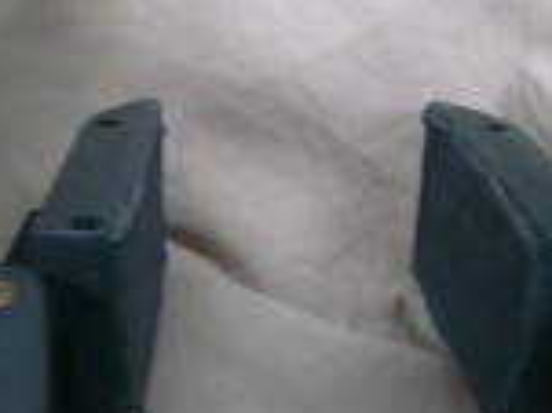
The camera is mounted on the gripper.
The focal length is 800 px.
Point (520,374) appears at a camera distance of eight centimetres.
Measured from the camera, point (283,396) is fourteen centimetres away.
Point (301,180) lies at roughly fourteen centimetres from the camera.
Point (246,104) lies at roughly fourteen centimetres from the camera.
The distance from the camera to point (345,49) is fifteen centimetres.
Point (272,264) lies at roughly thirteen centimetres from the camera.
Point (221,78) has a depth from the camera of fourteen centimetres.
